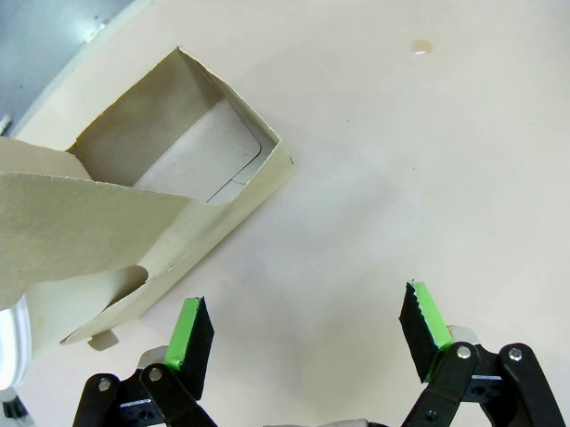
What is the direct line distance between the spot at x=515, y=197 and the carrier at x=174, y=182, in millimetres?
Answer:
About 265 millimetres.
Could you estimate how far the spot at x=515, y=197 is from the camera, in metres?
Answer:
About 0.214 metres.
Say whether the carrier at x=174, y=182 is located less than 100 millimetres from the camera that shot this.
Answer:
No.
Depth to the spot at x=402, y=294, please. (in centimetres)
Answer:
About 22.4 centimetres.
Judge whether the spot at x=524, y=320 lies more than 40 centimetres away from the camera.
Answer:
No.
